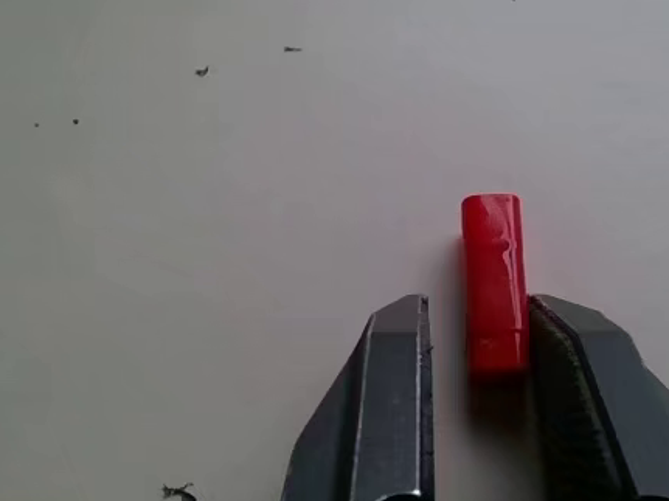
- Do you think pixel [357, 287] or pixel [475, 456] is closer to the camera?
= pixel [475, 456]
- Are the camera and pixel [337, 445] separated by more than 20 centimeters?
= No.
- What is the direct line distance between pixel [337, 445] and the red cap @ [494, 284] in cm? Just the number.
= 4.1
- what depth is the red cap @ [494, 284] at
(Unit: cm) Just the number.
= 9.4
